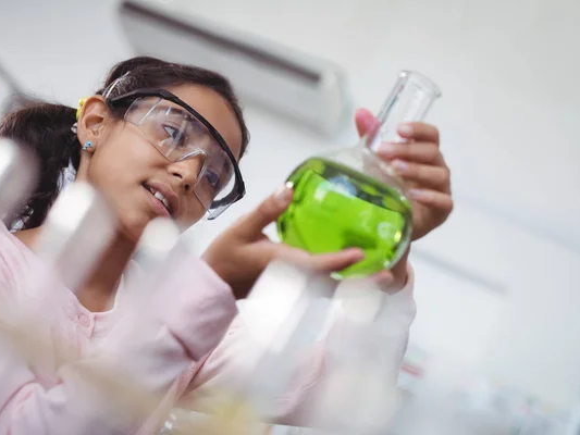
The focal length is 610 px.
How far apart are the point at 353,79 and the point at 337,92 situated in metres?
0.12

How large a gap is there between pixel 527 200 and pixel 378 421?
0.92 meters

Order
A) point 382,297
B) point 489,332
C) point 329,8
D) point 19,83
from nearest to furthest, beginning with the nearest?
point 382,297
point 19,83
point 329,8
point 489,332

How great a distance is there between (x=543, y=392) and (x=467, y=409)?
66 cm

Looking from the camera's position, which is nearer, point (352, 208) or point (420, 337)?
point (352, 208)

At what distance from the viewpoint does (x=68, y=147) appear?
1.21 ft

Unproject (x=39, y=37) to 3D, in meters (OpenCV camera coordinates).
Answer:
(-0.24, -0.17, 0.57)

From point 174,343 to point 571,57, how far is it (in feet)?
2.77

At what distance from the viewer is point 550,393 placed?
1.31 m

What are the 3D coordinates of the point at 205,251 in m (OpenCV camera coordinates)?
(-0.04, 0.02, 0.31)

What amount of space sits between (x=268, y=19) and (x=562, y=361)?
2.99 ft

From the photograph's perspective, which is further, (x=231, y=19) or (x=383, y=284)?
(x=231, y=19)

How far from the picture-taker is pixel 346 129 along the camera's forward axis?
751mm

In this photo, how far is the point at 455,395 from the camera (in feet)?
2.95

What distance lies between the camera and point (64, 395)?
0.93 feet

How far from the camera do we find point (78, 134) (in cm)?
37

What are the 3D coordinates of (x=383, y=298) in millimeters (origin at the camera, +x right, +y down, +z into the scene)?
(57, 49, 371)

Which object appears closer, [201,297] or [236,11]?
[201,297]

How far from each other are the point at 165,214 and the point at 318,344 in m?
0.13

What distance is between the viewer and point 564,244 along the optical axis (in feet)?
4.30

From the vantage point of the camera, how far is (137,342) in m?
0.29

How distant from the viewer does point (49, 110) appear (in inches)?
15.6

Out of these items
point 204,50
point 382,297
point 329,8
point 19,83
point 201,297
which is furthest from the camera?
point 329,8
